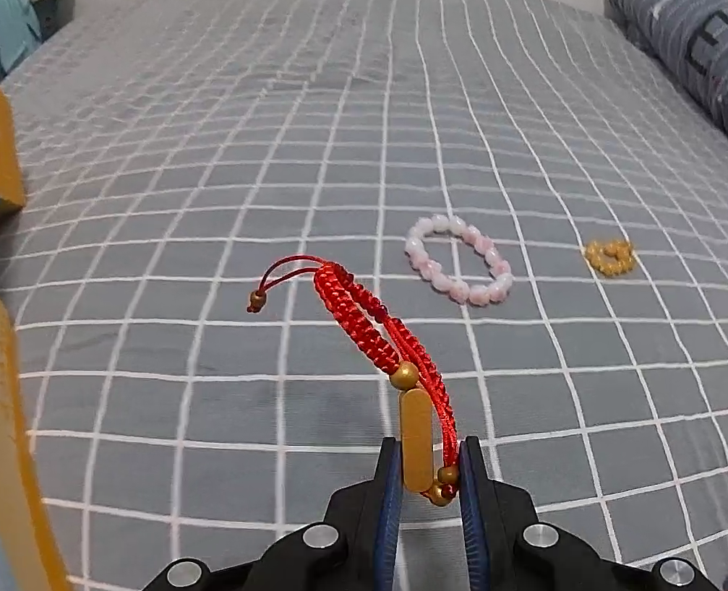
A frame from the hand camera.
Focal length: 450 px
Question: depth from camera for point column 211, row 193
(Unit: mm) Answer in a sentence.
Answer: The distance between the lens and point column 211, row 193 is 338 millimeters.

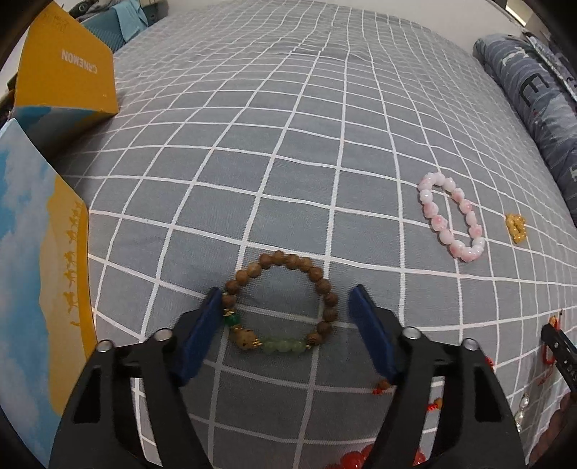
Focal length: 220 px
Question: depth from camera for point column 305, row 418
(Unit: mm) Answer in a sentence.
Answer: The distance between the lens and point column 305, row 418 is 89 millimeters.

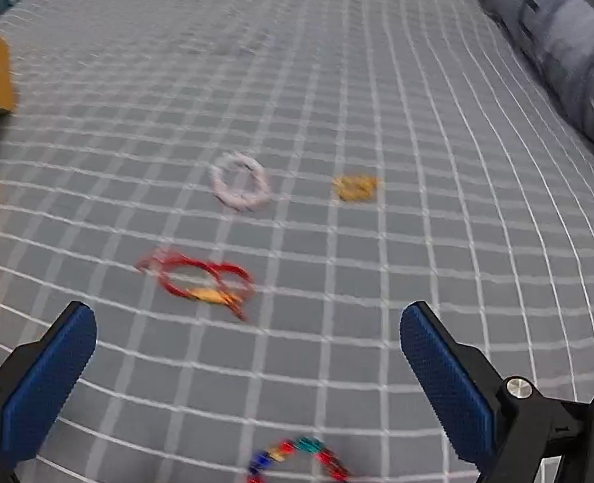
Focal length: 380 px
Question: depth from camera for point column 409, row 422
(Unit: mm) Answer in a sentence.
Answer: The distance between the lens and point column 409, row 422 is 257 millimeters.

